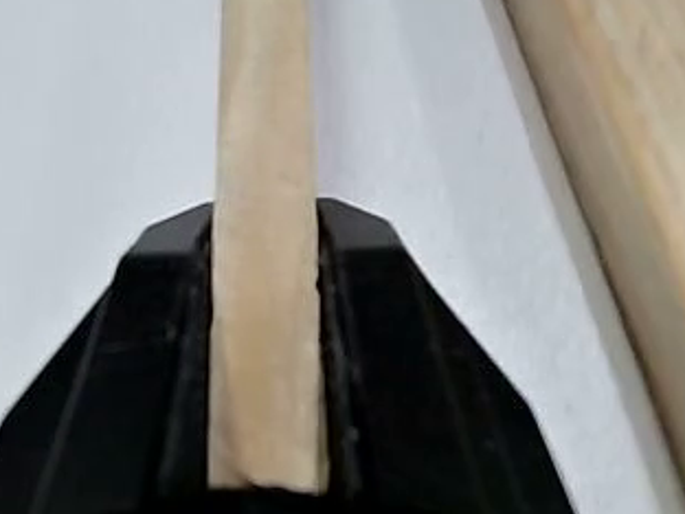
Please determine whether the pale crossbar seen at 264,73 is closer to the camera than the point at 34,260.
yes
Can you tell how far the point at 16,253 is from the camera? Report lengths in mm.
Its depth is about 116 millimeters.
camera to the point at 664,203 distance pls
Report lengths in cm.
9.2 centimeters or so.
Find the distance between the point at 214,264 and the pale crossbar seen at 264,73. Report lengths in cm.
Straight line: 2.4 centimeters.
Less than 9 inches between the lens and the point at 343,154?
yes
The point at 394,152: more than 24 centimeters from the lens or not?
no
